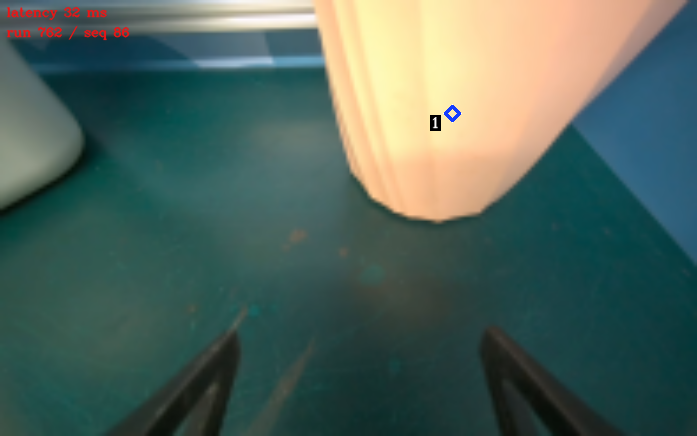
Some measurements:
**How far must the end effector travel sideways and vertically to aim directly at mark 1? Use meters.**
right by 0.050 and up by 0.070

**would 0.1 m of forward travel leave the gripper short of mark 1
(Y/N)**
N

